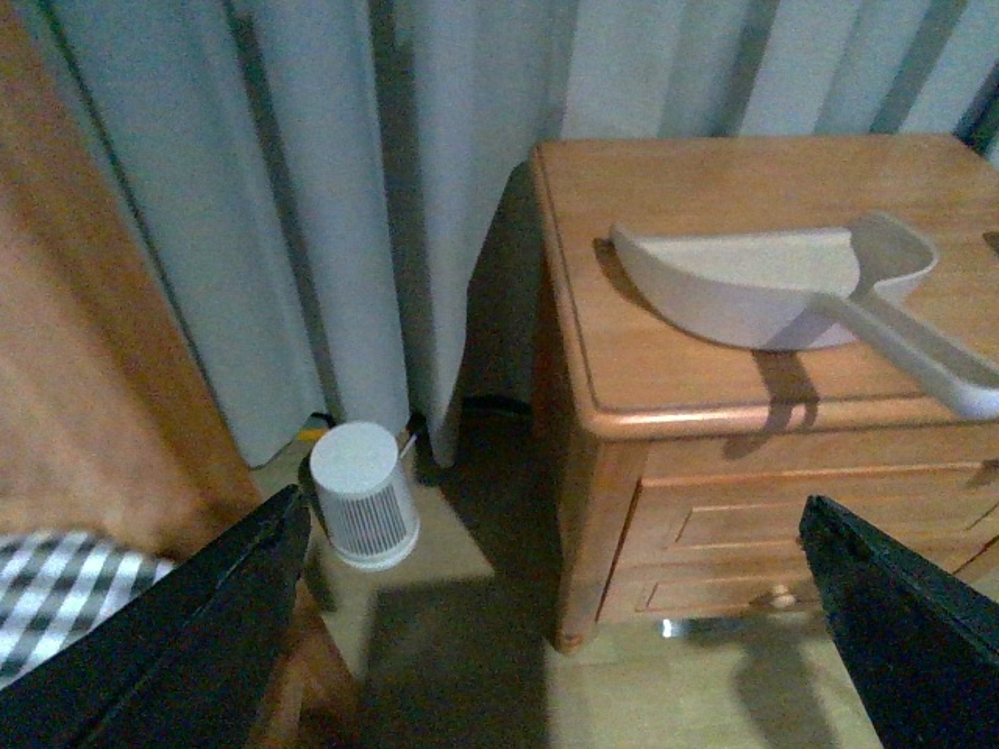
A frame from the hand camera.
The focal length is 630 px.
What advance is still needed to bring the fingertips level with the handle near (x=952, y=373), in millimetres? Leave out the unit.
202
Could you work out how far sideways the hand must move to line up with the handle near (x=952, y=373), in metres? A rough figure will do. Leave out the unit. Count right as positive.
0.23
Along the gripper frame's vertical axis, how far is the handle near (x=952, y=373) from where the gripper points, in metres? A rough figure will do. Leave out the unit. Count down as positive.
0.09
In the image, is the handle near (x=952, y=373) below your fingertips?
no
